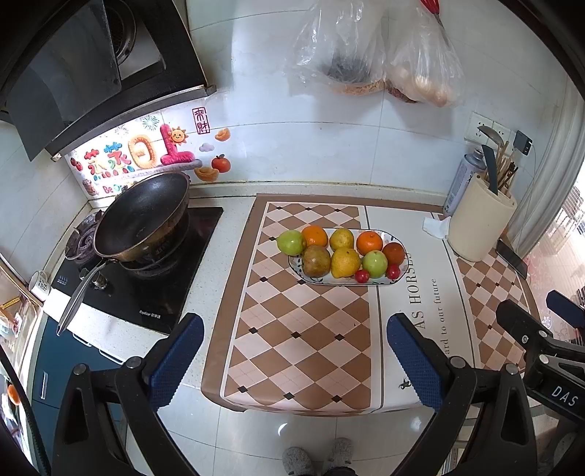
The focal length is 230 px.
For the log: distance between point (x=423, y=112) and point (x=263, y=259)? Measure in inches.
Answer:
21.8 inches
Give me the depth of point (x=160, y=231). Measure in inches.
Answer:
15.7 inches
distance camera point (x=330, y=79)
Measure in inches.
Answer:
12.7 inches
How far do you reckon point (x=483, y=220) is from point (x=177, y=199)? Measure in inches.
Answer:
30.5 inches
